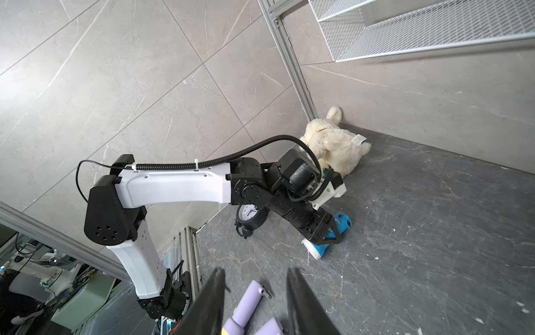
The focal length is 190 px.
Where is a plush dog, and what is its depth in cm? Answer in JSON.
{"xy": [338, 148], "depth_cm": 50.6}
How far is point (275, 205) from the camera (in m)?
0.337
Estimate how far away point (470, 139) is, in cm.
38.8
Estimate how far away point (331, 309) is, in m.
0.359
